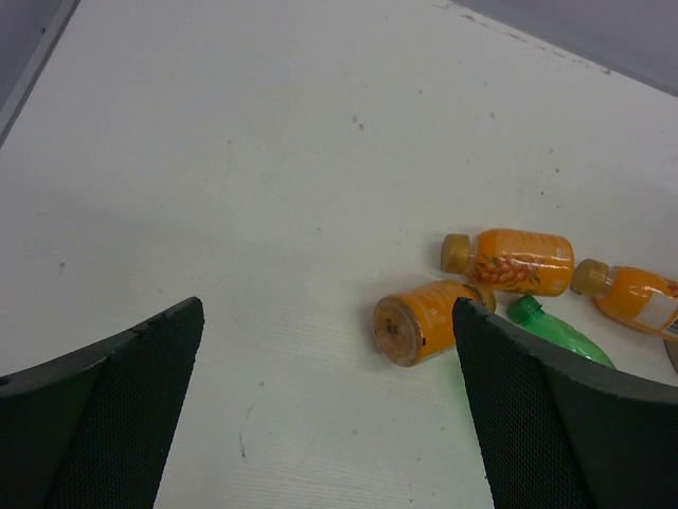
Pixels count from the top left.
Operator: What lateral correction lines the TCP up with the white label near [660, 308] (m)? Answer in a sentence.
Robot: Laterally, the white label near [660, 308] lies away from the gripper tips by 0.335 meters to the right.
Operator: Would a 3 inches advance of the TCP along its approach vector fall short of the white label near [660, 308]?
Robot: yes
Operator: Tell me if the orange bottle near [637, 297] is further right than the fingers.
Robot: yes
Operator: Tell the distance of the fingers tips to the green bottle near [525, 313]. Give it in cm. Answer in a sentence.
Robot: Distance from the claw tips to the green bottle near [525, 313] is estimated at 33.5 centimeters.
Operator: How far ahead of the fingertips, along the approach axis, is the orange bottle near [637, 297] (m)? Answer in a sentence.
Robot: Moving straight along its axis, the tool tip reaches the level of the orange bottle near [637, 297] after 0.171 meters.
